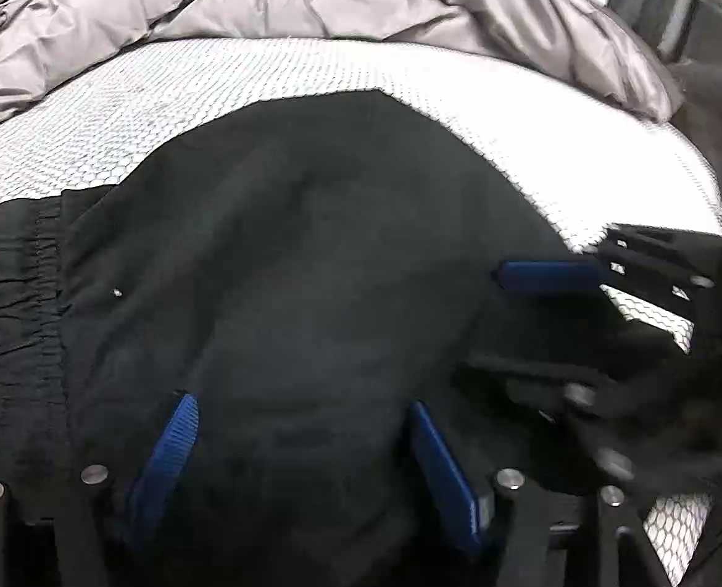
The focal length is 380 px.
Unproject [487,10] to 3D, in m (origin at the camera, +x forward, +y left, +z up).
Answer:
(0.494, -0.235, 0.473)

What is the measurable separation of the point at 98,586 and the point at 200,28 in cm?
57.2

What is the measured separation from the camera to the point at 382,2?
0.468 meters

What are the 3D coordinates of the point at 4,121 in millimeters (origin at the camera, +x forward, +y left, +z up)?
(252, 382, 202)

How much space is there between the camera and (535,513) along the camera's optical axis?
66 mm

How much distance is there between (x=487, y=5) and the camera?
19.20 inches

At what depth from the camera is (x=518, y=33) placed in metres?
0.498

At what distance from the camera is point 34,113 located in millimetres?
266

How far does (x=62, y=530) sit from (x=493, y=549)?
3.35 inches

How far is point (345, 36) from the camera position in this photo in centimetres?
45.9

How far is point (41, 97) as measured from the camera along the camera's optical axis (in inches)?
10.90

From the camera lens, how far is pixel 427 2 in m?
0.491

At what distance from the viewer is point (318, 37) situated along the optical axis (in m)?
0.449

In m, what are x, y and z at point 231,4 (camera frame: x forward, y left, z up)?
(0.410, 0.164, 0.418)
